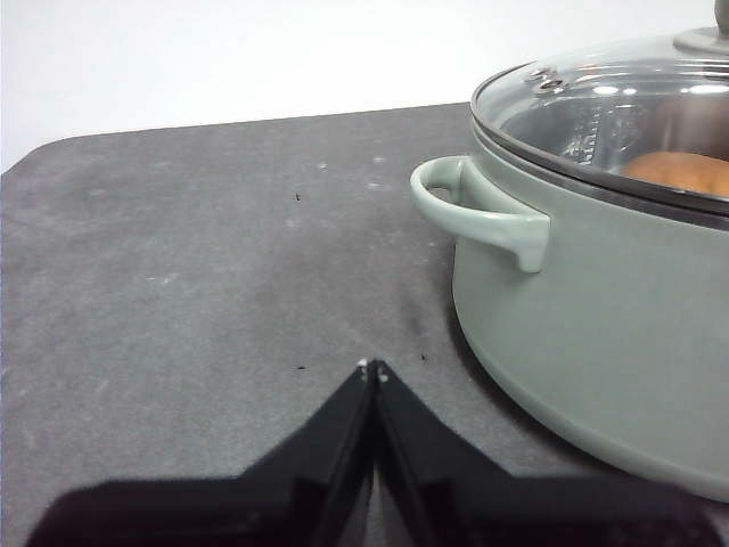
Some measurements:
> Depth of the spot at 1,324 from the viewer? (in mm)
364 mm.
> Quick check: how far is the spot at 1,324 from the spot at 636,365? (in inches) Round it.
16 in.
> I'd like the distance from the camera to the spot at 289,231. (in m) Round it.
0.46 m.
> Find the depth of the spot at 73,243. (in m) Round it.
0.46 m.
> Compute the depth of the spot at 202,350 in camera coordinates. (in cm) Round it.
33 cm.
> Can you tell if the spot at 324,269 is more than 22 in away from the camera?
No.
